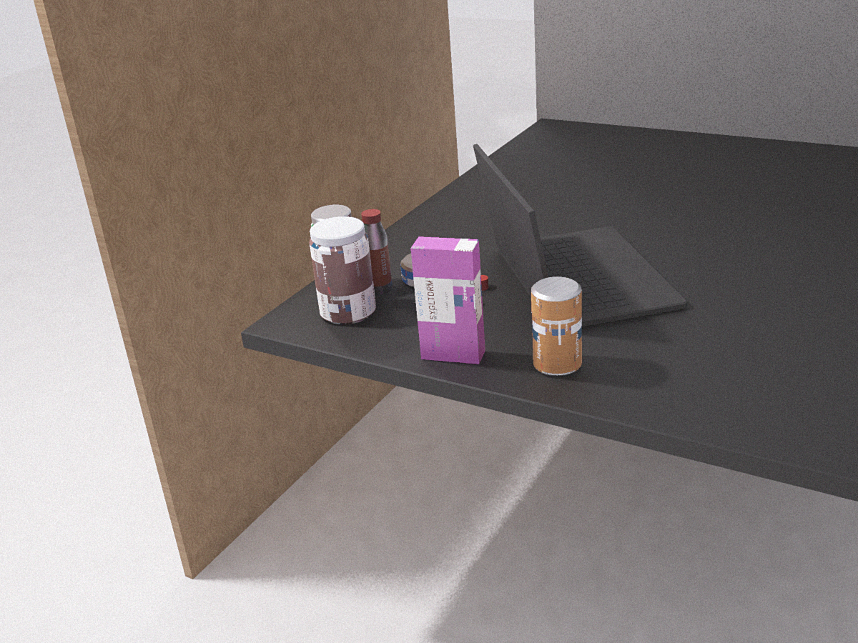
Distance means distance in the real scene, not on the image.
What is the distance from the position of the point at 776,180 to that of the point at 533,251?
0.728m

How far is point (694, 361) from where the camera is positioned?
52.19 inches

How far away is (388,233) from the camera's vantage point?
5.874 feet

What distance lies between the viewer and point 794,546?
184.9 cm

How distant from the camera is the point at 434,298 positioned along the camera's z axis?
1330 millimetres

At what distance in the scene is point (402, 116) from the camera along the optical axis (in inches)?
88.63

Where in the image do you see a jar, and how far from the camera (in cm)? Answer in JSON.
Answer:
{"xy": [342, 270], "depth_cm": 144.4}

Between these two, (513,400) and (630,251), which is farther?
(630,251)

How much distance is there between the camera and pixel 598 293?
1492mm

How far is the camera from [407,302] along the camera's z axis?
154.3cm

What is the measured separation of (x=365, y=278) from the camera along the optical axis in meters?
1.470

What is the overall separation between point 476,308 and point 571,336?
0.439ft

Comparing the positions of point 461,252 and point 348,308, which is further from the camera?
point 348,308

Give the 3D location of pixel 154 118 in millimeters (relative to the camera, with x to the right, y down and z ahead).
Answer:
(-449, -331, 1594)

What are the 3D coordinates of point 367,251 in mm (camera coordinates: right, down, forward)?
(-92, -105, 1466)

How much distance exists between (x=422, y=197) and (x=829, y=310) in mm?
1183

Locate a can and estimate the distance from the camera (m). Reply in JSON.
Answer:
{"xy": [557, 326], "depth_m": 1.275}

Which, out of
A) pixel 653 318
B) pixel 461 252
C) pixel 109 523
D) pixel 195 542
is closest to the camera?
pixel 461 252

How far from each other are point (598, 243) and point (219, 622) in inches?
38.19
